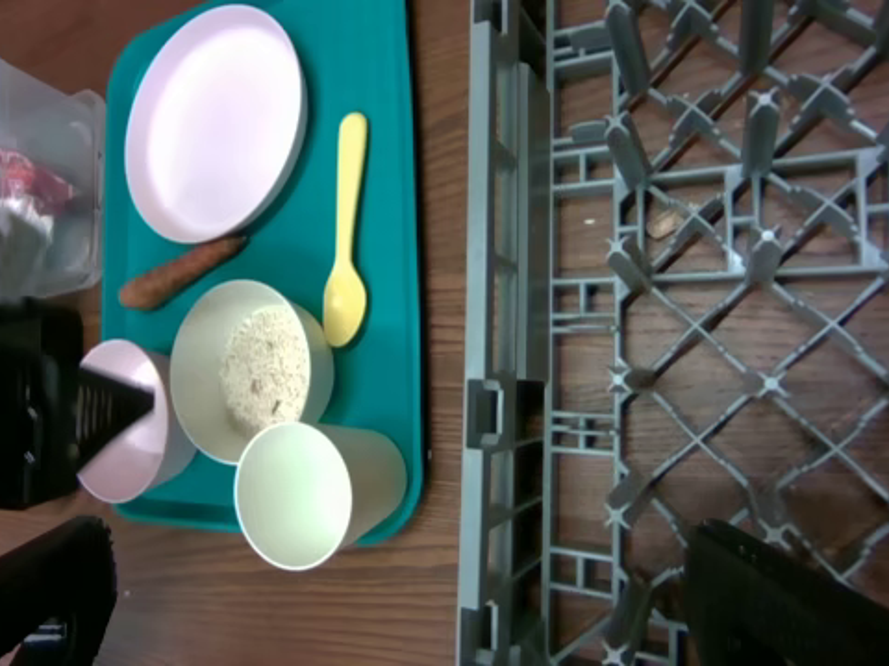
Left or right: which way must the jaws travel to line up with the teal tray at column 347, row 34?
The teal tray at column 347, row 34? left.
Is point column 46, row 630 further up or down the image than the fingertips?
Point column 46, row 630 is further down in the image.
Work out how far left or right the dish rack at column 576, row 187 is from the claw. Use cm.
It's 9.6 centimeters right.
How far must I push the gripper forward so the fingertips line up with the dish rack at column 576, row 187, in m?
Something like 0.257 meters.
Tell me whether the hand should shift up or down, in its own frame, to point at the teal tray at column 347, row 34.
Move the gripper up.
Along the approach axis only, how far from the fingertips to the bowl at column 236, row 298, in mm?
Roughly 311 millimeters.
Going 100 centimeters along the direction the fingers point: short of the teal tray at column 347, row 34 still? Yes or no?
No
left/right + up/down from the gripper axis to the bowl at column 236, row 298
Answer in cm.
It's 11.2 centimeters left and 8.0 centimeters down.
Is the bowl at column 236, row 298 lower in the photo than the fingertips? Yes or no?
No.
